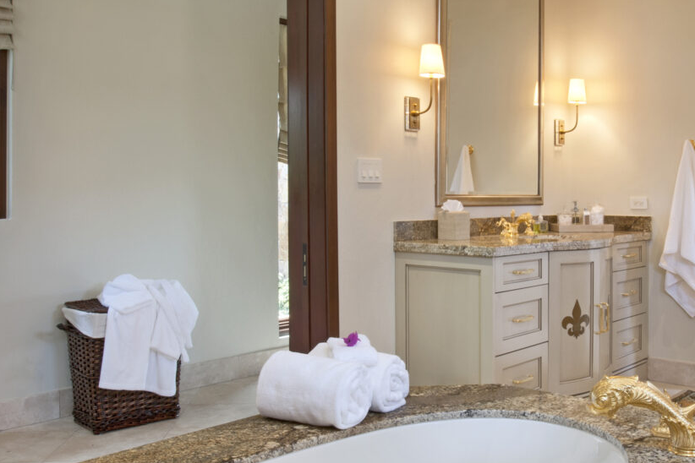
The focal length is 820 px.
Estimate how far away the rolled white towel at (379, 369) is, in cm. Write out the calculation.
Opposite edges: (330, 338), (403, 405)
Actual span: about 22.8 cm
Span in pixels = sqrt((403 - 330)^2 + (405 - 338)^2) = 99 px
Distance = focal length * actual span / span in pixels = 820 * 22.8 / 99 = 188.8 cm
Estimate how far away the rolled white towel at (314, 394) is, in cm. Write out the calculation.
Opposite edges: (258, 380), (371, 400)
Actual span: about 25.0 cm
Span in pixels = sqrt((371 - 258)^2 + (400 - 380)^2) = 115 px
Distance = focal length * actual span / span in pixels = 820 * 25.0 / 115 = 178.3 cm
